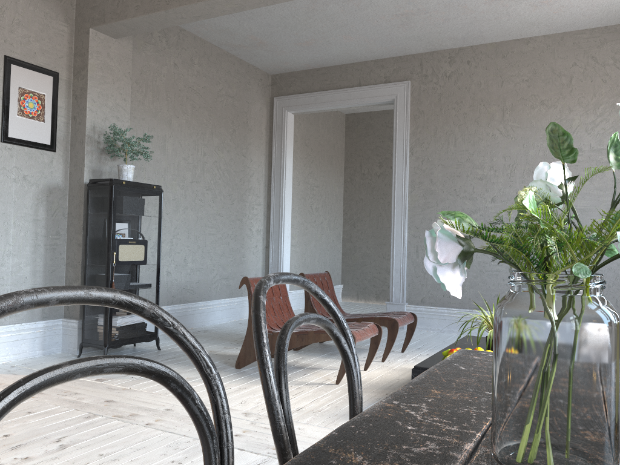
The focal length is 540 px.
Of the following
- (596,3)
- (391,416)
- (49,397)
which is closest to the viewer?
(391,416)

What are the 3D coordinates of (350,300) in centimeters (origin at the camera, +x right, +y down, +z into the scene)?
(31, 118, 931)

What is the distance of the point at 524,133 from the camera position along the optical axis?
5.85m

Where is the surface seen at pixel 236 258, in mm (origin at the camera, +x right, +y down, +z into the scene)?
(-1218, 324, 6754)

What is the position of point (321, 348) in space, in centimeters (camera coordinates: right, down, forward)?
(-11, 109, 505)

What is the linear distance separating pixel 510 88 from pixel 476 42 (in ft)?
2.16

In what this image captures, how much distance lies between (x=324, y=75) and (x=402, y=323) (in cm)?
378

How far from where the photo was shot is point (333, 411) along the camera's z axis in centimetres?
314

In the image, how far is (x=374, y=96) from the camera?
6.64 m

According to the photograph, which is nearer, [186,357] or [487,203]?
[186,357]

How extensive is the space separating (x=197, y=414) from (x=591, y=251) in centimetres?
52

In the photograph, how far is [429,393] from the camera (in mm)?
904

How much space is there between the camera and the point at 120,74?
4.88 m

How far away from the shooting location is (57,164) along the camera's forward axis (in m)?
4.54

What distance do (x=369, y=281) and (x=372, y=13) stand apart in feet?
16.0

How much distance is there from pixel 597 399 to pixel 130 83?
517 cm

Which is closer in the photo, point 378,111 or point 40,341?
point 40,341

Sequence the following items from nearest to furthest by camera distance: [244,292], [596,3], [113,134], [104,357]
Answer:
[104,357] → [113,134] → [596,3] → [244,292]

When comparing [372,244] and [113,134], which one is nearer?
[113,134]

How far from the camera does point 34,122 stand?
4.35 m

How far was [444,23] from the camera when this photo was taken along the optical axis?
5.55 meters

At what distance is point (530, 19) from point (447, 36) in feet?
2.89

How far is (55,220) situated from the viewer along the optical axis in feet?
14.9
